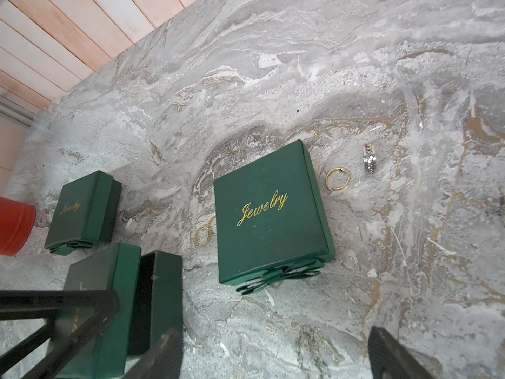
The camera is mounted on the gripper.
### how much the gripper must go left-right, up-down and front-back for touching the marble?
12.6cm to the right; 0.9cm up; 6.4cm forward

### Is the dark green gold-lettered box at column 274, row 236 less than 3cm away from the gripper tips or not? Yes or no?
no

